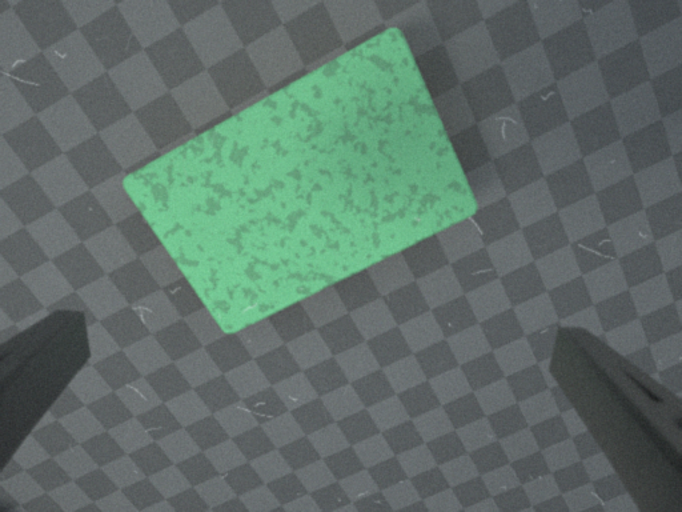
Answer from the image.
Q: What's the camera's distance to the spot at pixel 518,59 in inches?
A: Approx. 7.7 inches.
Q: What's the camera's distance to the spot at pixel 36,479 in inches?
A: Approx. 10.2 inches.
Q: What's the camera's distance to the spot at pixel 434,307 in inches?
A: Approx. 9.2 inches.
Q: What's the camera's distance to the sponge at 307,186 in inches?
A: Approx. 6.9 inches.
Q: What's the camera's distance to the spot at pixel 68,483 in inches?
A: Approx. 10.3 inches.
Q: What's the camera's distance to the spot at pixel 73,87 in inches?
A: Approx. 7.7 inches.
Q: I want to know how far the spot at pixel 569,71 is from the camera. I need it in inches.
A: Approx. 7.8 inches.
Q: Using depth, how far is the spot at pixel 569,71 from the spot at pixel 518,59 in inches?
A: Approx. 0.8 inches.
